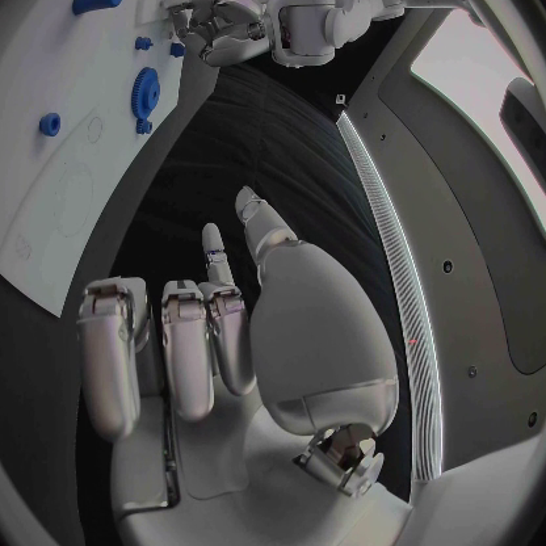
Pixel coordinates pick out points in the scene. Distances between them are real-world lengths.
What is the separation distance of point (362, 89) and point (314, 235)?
2.62 meters

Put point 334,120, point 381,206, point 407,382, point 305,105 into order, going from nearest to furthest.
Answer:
point 407,382
point 381,206
point 305,105
point 334,120

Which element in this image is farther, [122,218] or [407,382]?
[407,382]

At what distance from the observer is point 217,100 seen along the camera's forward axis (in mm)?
990

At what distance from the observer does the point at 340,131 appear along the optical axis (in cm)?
242.1

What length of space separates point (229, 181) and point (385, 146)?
1848 millimetres

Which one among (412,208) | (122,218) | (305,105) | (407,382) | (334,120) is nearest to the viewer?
(122,218)

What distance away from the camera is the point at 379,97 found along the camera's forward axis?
1646mm

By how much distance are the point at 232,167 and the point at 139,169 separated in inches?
23.74

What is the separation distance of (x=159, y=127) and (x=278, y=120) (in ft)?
4.66

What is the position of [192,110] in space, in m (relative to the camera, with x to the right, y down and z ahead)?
(-0.242, -0.398, 0.415)

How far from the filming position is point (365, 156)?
1.83 metres

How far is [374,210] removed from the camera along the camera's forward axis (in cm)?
159.9

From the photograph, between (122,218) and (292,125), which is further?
(292,125)

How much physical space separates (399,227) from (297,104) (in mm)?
1751

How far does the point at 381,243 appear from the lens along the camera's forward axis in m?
1.47

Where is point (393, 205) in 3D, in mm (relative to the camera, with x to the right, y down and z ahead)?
(1135, -492, 1403)

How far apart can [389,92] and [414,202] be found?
1386 mm

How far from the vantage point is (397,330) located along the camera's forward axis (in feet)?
3.62

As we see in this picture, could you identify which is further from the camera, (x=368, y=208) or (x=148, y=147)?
(x=368, y=208)

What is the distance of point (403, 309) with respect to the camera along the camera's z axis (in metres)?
1.15

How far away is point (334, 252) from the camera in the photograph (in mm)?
979

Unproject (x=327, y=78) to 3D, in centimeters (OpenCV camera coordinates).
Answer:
(91.6, -245.0, 207.0)
